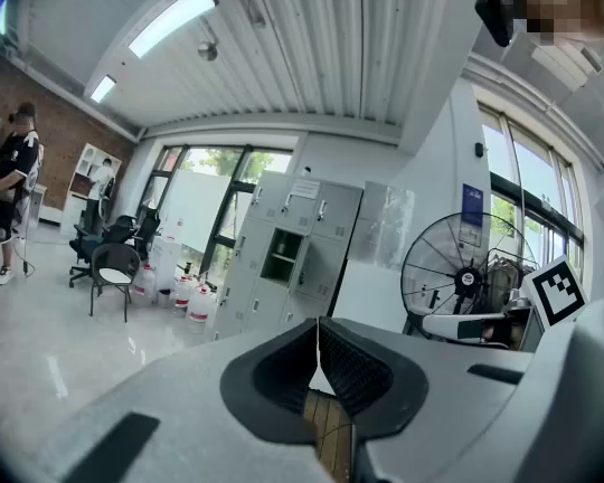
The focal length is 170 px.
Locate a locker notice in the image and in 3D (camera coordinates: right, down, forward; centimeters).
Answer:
[308, 188], at (4.7, -42.5, 130.9)

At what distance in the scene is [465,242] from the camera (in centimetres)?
79.1

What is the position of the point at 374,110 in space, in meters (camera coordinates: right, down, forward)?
(0.762, -1.417, 1.437)

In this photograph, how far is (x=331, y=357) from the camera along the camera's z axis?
0.297 ft

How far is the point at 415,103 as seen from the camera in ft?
3.206

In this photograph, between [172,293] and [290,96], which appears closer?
[290,96]

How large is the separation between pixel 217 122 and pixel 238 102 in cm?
54.6

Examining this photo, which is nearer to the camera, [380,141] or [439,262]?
[439,262]

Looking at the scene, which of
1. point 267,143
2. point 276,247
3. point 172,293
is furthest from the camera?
point 267,143

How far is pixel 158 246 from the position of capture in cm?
182.6

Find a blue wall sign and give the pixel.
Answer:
(474, 209)

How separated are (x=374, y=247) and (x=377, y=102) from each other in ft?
4.890

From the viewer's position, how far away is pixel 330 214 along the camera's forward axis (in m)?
1.240

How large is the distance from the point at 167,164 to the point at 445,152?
4.905 meters

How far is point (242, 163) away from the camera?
236.8 centimetres

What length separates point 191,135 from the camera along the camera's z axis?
2.445m

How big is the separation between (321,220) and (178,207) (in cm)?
191.9

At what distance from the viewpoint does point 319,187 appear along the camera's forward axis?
1288 mm

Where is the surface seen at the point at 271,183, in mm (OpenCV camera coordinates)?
(-267, -493, 1395)
